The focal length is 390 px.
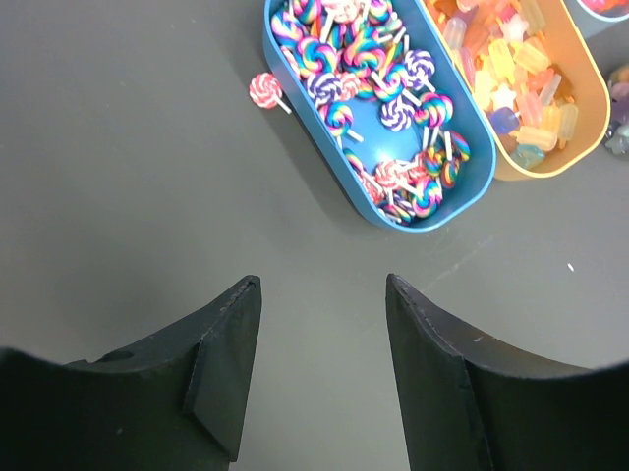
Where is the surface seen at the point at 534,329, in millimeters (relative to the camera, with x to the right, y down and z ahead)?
(183, 80, 325)

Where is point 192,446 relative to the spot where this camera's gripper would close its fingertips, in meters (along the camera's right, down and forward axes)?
(-0.026, 0.023, -0.074)

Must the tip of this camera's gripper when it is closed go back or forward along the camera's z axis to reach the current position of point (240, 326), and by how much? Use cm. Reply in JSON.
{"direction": "back", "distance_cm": 3.5}

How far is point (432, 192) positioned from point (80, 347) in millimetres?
266

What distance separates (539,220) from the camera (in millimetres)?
323

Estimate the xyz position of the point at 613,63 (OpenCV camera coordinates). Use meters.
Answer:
(0.259, -0.152, 0.334)

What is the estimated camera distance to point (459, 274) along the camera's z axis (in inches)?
12.18

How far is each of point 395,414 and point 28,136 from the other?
327 mm

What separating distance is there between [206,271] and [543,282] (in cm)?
27.6

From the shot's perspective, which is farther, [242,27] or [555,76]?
[555,76]

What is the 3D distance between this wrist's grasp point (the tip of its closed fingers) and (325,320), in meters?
0.14

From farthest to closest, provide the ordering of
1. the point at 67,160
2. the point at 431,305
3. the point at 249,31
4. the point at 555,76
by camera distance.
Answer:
the point at 555,76 → the point at 249,31 → the point at 67,160 → the point at 431,305

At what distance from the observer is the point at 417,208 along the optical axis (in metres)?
0.27

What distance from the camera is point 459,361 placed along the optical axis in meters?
0.07

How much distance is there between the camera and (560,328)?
1.085 ft

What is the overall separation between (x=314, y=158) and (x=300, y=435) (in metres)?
0.21

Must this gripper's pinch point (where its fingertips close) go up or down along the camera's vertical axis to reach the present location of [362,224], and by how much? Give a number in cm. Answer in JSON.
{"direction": "up", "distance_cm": 2.8}

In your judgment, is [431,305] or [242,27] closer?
[431,305]

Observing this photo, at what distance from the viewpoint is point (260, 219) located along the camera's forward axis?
0.28 m

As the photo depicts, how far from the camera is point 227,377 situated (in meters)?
0.10

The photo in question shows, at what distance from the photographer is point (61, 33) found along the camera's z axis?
0.25m

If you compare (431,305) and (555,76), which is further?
(555,76)

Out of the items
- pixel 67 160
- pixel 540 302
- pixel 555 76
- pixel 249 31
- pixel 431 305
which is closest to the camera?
pixel 431 305

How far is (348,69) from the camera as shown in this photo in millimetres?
259

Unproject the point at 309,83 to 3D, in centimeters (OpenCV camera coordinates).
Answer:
(-0.7, -9.6, 24.1)

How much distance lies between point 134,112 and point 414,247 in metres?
0.22

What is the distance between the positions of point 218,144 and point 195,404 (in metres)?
0.22
